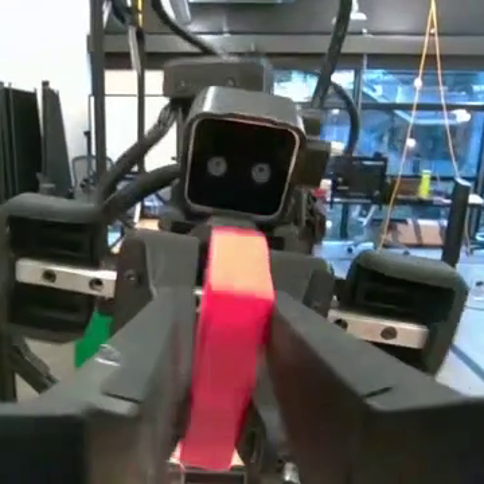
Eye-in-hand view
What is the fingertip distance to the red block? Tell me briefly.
Roughly 1.6 cm.
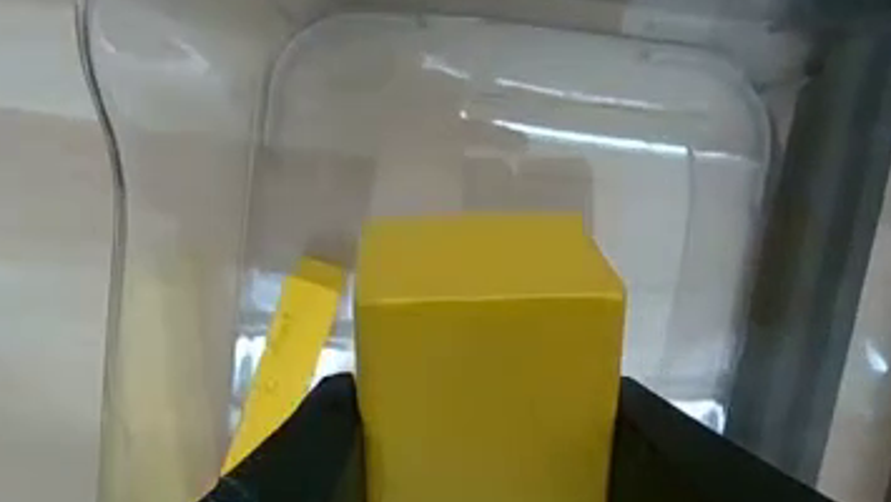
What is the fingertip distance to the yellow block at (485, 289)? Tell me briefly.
Roughly 2.4 cm.
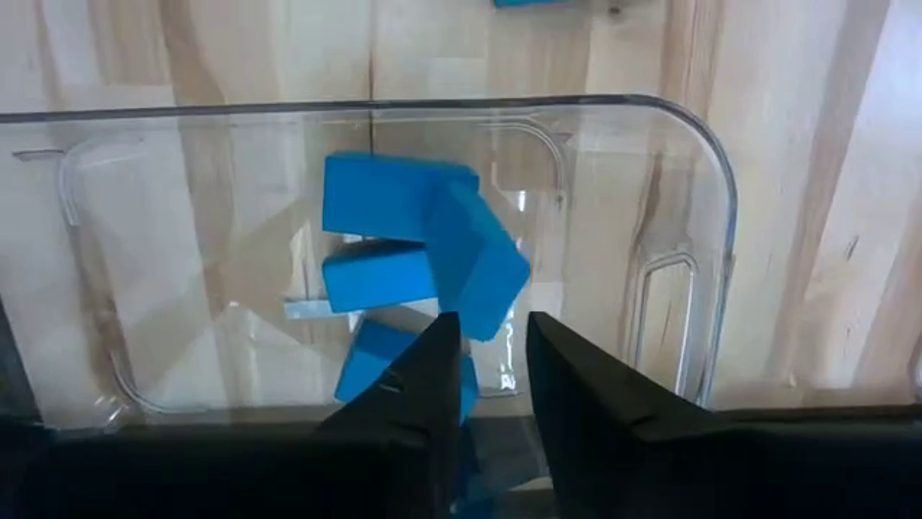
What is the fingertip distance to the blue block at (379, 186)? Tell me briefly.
Roughly 9.7 cm.
